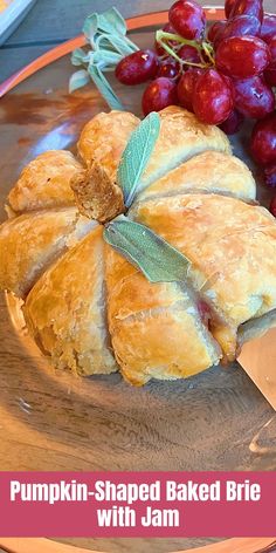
Q: Tell me how wide the red grape @ column 212, row 97 is. Answer in metres. Format: JSON
A: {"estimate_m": 0.018}
Q: narrower than 0.05 m, the scored pastry segment @ column 74, row 309? Format: JSON
A: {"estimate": true}
Q: What's the real length of the red grape @ column 212, row 97, longest dimension? Answer in metres. Format: JSON
A: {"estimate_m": 0.025}
Q: Give me the depth of the scored pastry segment @ column 74, row 309. Answer in metres. Format: JSON
A: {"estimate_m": 0.468}
Q: At what distance from the camera does the green sage leaf @ column 137, row 156 appear? Answer in metres. Format: JSON
A: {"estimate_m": 0.474}
